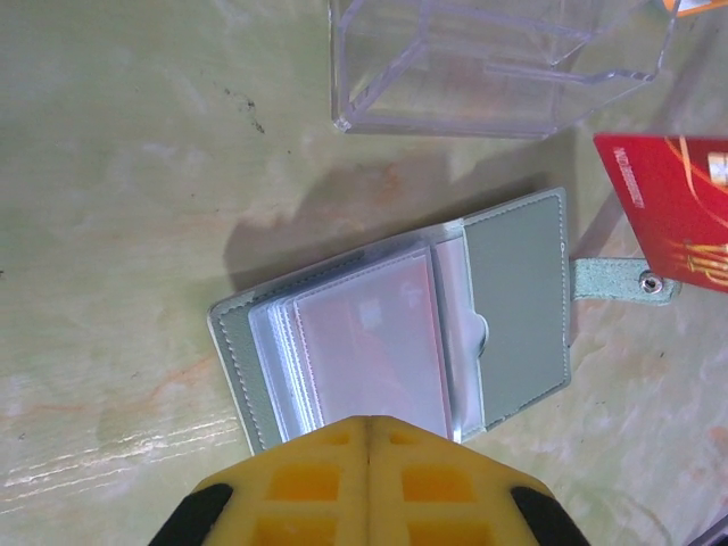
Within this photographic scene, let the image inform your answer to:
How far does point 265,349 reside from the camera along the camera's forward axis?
14.1cm

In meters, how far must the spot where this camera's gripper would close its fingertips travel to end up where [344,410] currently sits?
0.066

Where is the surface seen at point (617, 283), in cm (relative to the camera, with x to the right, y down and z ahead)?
(12.2, 0.5, 21.5)

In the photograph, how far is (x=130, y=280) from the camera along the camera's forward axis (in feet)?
0.418

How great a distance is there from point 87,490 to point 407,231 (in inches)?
5.31

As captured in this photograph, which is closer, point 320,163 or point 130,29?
point 130,29

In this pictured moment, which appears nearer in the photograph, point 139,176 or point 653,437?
point 139,176

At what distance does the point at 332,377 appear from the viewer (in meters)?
0.153

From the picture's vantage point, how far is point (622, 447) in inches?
11.42

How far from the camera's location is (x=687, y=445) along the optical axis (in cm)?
34.1

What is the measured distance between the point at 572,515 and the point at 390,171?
0.821ft

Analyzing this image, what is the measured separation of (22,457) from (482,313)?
0.164 metres

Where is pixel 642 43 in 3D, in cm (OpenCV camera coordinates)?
(13.7, -11.3, 21.8)

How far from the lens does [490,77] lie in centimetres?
17.6

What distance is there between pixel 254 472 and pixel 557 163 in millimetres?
192

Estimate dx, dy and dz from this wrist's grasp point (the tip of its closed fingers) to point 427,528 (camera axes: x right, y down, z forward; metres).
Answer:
(0.007, 0.003, -0.037)

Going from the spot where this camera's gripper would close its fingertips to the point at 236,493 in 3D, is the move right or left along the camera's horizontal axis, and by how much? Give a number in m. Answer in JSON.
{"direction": "left", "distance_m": 0.019}

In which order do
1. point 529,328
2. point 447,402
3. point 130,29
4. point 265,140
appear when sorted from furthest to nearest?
point 529,328 > point 447,402 > point 265,140 > point 130,29

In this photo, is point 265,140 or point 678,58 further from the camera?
point 678,58

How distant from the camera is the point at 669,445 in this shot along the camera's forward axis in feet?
1.066

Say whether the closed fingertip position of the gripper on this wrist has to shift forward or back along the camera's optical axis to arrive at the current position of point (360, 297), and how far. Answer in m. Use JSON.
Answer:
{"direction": "forward", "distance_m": 0.057}

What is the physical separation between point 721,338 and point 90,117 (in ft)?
1.356

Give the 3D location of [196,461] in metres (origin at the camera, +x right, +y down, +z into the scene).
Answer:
(-0.056, 0.063, 0.148)

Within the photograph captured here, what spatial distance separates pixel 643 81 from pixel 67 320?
0.885 feet

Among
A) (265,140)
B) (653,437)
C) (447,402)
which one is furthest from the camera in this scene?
(653,437)

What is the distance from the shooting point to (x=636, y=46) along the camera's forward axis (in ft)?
0.709

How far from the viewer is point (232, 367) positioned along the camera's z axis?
0.139m
